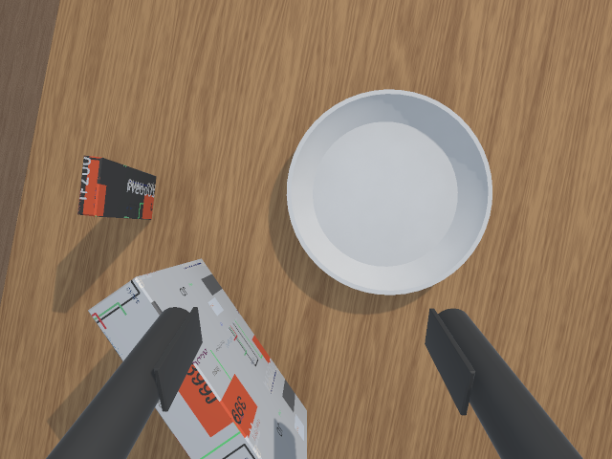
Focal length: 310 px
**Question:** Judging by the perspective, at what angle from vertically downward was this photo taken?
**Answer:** Around 0°.

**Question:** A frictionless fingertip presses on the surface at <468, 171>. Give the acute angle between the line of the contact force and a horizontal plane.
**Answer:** Around 54°.

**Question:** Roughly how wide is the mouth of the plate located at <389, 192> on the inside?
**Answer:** Around 134 mm.

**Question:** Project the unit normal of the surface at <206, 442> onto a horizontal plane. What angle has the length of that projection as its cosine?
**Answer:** Around 90°.

